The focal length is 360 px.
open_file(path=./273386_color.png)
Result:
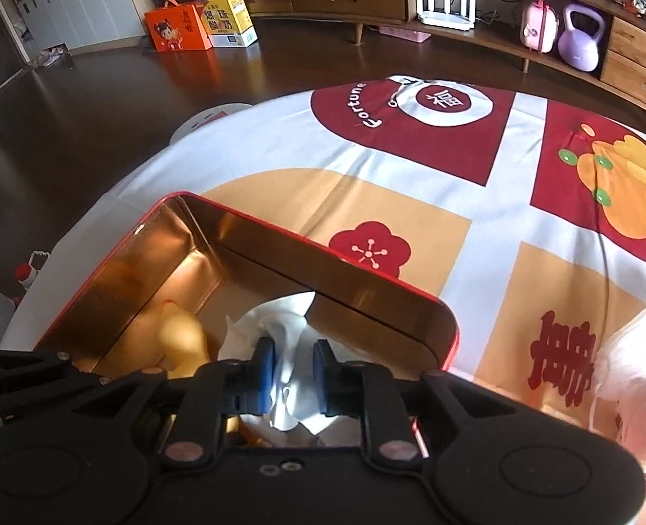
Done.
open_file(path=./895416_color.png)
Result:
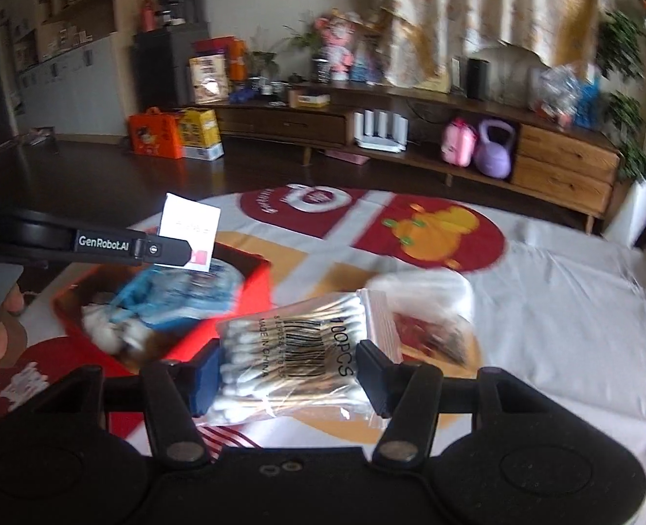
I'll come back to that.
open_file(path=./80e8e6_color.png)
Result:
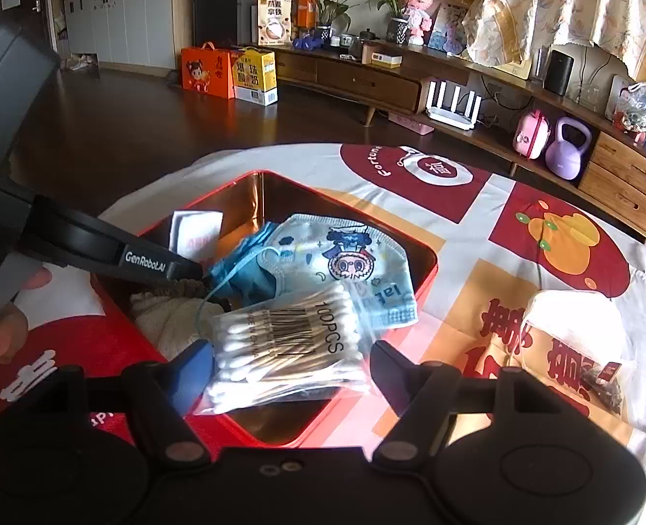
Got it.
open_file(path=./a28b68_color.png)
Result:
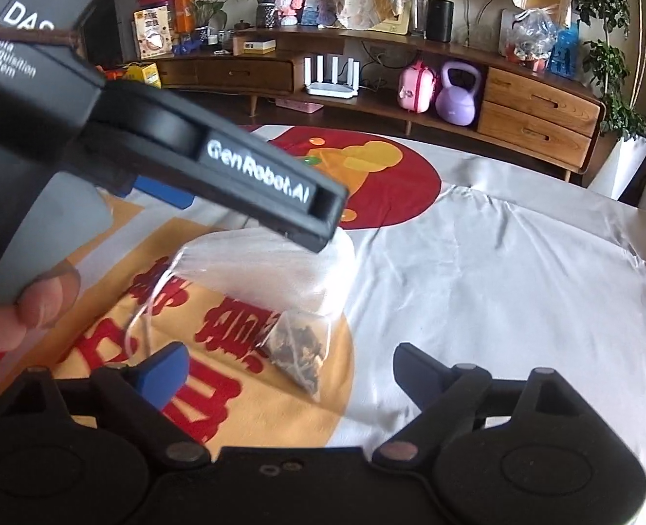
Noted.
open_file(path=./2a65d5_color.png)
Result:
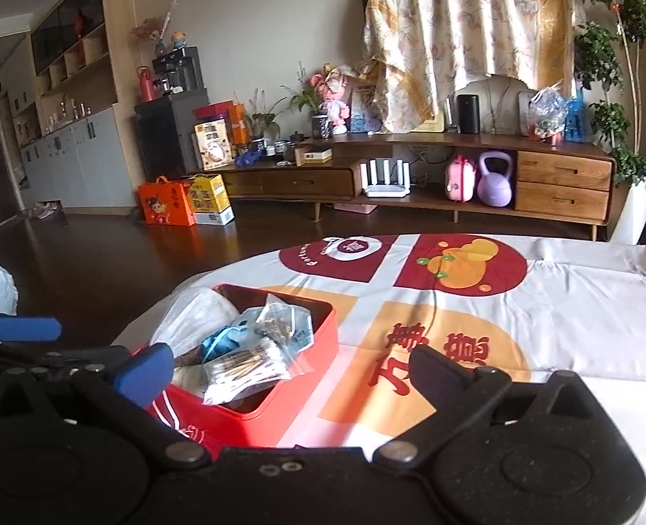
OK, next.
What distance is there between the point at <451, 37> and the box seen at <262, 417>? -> 1.86 m
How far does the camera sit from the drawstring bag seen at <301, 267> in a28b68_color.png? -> 0.23 m
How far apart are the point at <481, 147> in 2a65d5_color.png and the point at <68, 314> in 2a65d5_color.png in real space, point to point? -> 2.26 m
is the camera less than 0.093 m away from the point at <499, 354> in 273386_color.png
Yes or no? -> No
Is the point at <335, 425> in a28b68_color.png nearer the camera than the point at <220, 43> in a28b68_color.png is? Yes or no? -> Yes
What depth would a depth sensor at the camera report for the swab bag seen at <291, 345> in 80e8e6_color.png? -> 0.17 m
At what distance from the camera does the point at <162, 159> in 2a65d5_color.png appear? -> 2.36 m
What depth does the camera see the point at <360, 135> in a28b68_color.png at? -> 0.46 m
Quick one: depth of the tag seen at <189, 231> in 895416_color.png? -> 0.23 m
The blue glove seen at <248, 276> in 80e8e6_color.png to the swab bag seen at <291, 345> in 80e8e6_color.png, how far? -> 0.06 m
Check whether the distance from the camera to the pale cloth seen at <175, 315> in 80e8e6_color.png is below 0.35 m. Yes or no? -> Yes
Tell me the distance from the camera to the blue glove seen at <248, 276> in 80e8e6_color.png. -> 0.21 m
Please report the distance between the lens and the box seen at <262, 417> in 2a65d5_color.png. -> 0.29 m
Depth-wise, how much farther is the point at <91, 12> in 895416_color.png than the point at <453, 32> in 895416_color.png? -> 0.78 m
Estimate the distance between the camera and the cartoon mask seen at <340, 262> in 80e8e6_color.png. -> 0.23 m
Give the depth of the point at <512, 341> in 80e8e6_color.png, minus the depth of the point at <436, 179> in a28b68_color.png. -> -0.10 m
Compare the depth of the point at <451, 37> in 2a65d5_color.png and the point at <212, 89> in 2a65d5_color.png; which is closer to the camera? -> The point at <451, 37> in 2a65d5_color.png
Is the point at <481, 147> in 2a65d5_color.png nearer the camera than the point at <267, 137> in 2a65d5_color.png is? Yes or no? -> Yes
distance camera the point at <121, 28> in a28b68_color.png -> 1.61 m
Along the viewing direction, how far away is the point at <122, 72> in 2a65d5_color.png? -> 2.28 m
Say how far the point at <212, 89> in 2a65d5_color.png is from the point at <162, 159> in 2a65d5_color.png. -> 0.62 m
